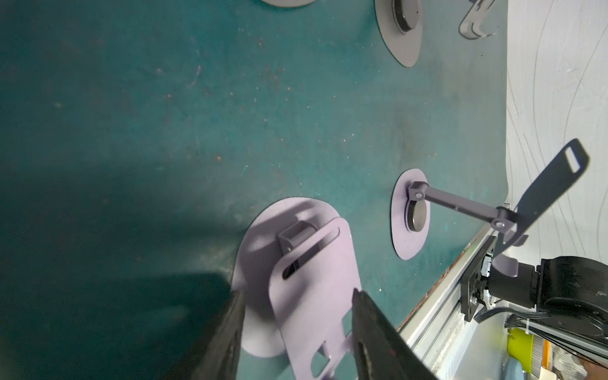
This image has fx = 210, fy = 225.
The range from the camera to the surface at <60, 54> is 6.5 cm.
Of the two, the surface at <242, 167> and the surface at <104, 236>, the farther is the surface at <242, 167>.
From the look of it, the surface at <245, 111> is 10.2 cm from the camera.
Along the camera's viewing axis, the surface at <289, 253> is 9.7 cm out.
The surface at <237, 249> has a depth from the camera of 10.2 cm.
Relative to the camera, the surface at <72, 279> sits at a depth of 6.9 cm.
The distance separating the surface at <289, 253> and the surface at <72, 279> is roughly 7.4 cm.
